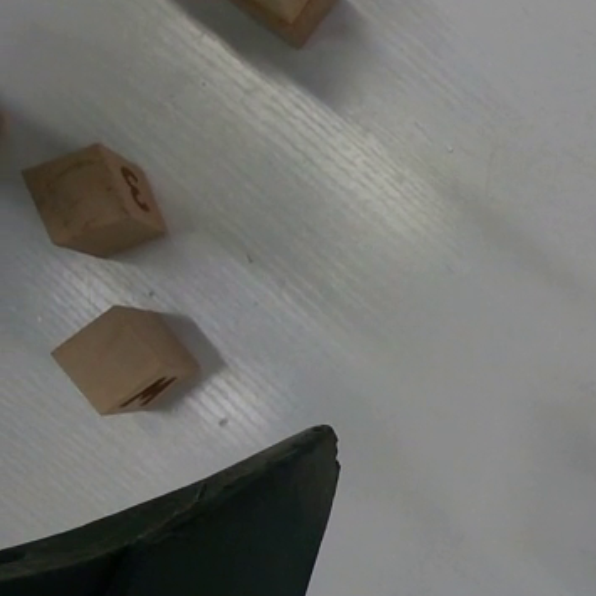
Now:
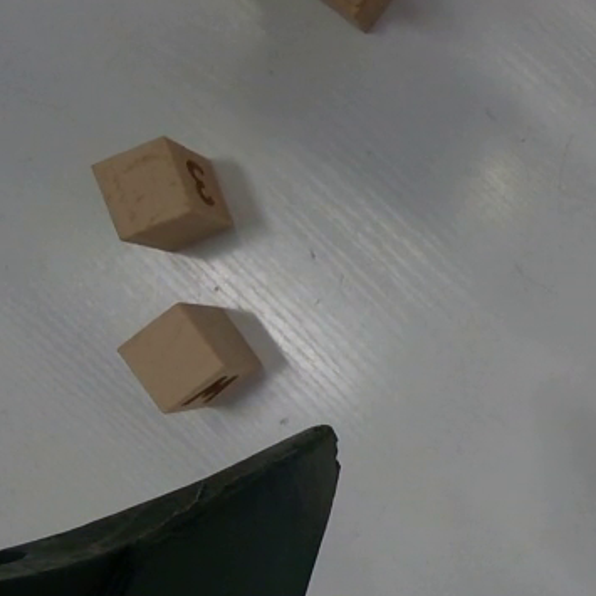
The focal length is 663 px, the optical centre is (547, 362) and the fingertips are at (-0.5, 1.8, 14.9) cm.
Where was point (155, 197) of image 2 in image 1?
[90, 203]
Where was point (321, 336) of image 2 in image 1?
[260, 338]
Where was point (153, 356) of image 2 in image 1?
[89, 359]
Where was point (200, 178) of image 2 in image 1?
[134, 185]
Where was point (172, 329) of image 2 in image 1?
[108, 333]
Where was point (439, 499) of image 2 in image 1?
[381, 491]
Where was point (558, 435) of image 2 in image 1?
[494, 424]
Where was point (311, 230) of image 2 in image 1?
[247, 236]
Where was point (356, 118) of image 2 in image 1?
[290, 129]
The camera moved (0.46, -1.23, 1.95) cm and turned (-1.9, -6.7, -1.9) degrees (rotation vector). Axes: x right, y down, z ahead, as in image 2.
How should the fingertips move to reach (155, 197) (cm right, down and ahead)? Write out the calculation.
Same point in image 1: (90, 203)
Lens distortion: small
Without the rotation = (90, 203) rotated by (1.9, 6.7, 1.9) degrees = (198, 178)
Disparity in x = 198 - 155 = 43 px
Pixels from centre = 198 - 547 = -349 px
Depth = (focal length * move right - pixels from centre * move ahead) / disparity = (663 * 0.46 - (-349) * 1.95) / 43 = (304.98 - (-680.55)) / 43 = 985.53 / 43 = 22.9 cm
Right of the camera: about -13.7 cm
Down from the camera: about -5.8 cm
From the fingertips = (right, down, depth) - fingertips = (-13.7, -5.8, 22.9) - (-0.5, 1.8, 14.9) = (-13.2, -7.6, 8.0) cm
Between the fingers? no
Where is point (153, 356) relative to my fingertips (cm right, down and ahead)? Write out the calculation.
Same point in image 1: (89, 359)
Lens distortion: small
Without the rotation = (89, 359) rotated by (1.9, 6.7, 1.9) degrees = (196, 325)
Disparity in x = 196 - 153 = 43 px
Pixels from centre = 196 - 547 = -351 px
Depth = (focal length * move right - pixels from centre * move ahead) / disparity = (663 * 0.46 - (-351) * 1.95) / 43 = (304.98 - (-684.45)) / 43 = 989.43 / 43 = 23.0 cm
Right of the camera = (x - centre x) * depth / focal length = (153 - 547) * 23.0 / 663 = -13.7 cm
Down from the camera = (y - centre y) * depth / focal length = (356 - 362) * 23.0 / 663 = -0.2 cm
From the fingertips = (right, down, depth) - fingertips = (-13.7, -0.2, 23.0) - (-0.5, 1.8, 14.9) = (-13.2, -2.0, 8.1) cm
Between the fingers? no
